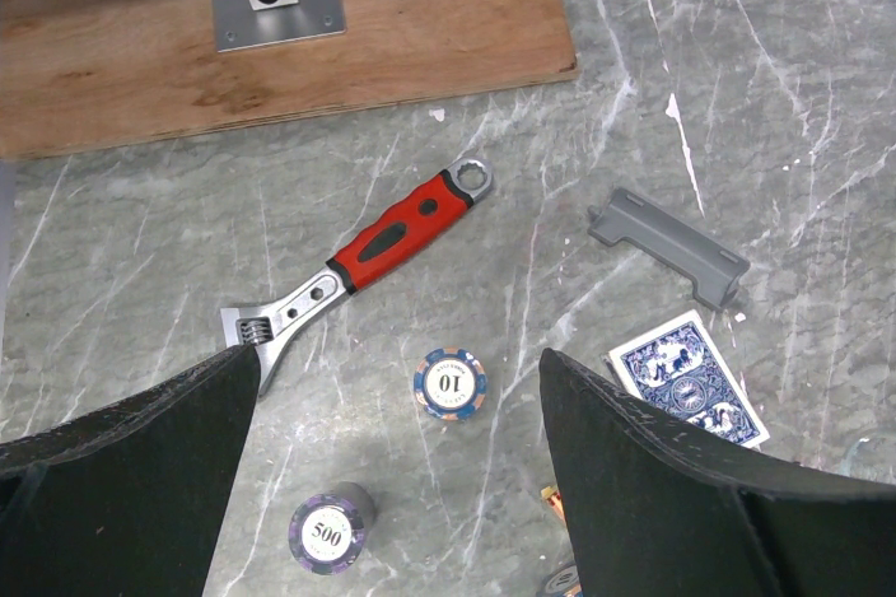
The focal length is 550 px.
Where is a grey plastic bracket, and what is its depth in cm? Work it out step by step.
Pixel: (635, 222)
Endpoints: (605, 209), (737, 289)
Apparent size = sqrt((737 - 605)^2 + (289 - 209)^2) = 154 px
Real size ≈ 10.4 cm
Depth = focal length * real size / apparent size = 550 * 10.4 / 154 = 37.1 cm
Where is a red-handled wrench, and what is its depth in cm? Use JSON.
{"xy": [264, 326], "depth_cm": 37.0}
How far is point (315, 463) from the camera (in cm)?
35.8
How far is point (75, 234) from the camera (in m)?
0.400
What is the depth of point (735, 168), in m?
0.401
